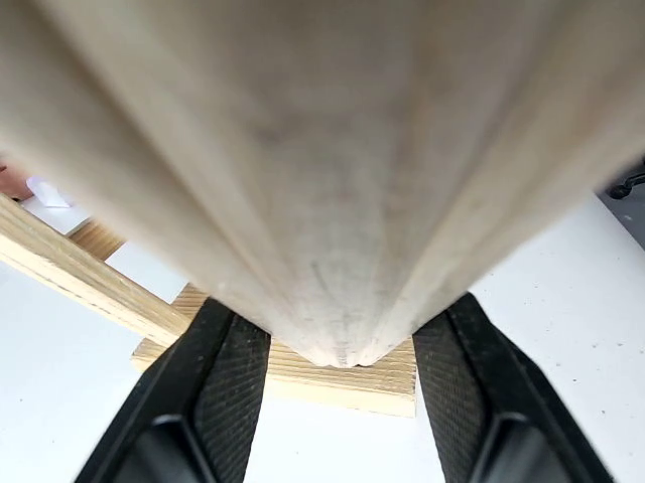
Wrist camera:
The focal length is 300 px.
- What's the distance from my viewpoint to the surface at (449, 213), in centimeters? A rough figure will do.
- 5 cm
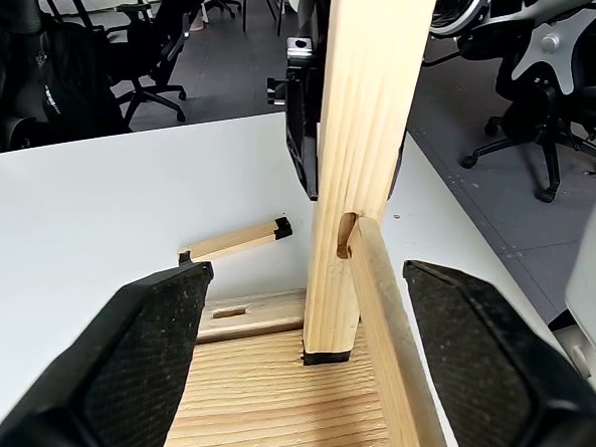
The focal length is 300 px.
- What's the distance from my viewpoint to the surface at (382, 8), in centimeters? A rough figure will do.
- 11 cm
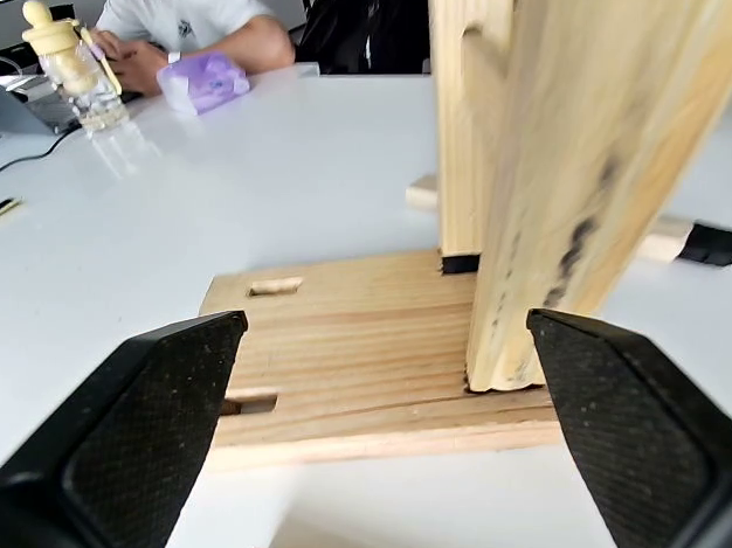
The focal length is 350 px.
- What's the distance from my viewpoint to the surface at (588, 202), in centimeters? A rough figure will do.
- 9 cm
